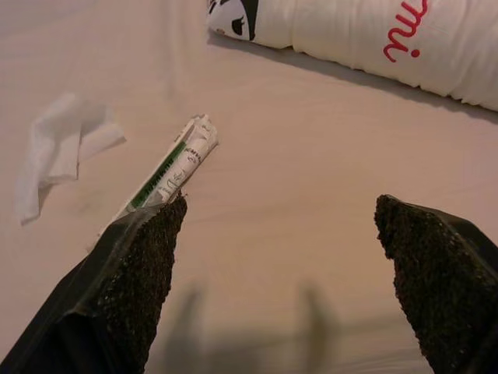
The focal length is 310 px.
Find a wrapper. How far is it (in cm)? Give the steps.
Pixel: (167, 175)
Endpoints: (157, 165), (182, 185)
Size in pixels = √((182 − 157)² + (185 − 165)²) = 32 px
Physical size ≈ 2.6 cm
Distance = focal length × physical size / size in pixels = 310 × 2.6 / 32 = 25.2 cm
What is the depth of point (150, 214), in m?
0.084
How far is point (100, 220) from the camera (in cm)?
24.1
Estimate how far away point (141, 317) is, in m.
0.071
